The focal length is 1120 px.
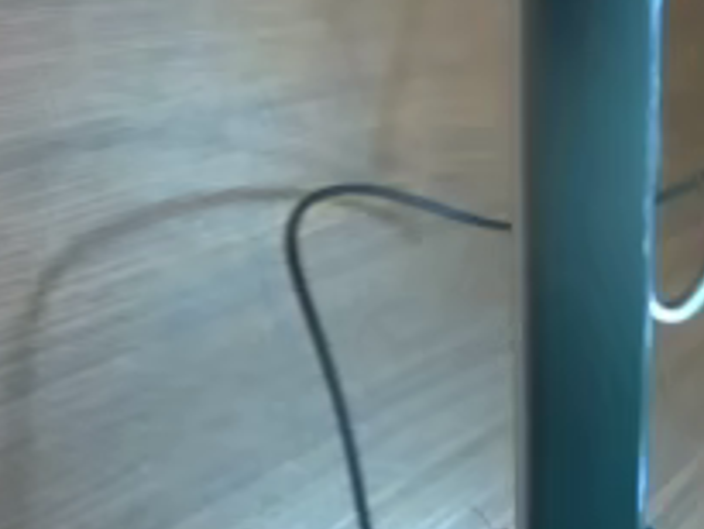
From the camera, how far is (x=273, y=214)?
17.41 inches

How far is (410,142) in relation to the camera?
0.496 m

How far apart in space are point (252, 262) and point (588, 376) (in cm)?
37.0

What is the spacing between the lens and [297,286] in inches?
17.76

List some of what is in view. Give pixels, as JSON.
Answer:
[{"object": "cable", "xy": [345, 420]}]

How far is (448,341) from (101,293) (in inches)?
6.96

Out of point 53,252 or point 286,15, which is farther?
point 286,15

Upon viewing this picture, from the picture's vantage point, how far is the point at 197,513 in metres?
0.422

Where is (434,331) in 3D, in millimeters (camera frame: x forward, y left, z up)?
(509, -39, -30)

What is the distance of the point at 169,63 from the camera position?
0.409 m

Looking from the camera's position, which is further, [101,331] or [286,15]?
[286,15]

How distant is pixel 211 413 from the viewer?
424 mm

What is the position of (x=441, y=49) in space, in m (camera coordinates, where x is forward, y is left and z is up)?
(0.508, -0.041, 0.098)

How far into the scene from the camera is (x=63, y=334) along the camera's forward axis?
15.12 inches

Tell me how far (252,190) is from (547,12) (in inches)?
14.77

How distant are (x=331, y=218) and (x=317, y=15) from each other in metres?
0.082

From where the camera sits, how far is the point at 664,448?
0.654m

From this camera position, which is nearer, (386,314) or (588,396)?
(588,396)
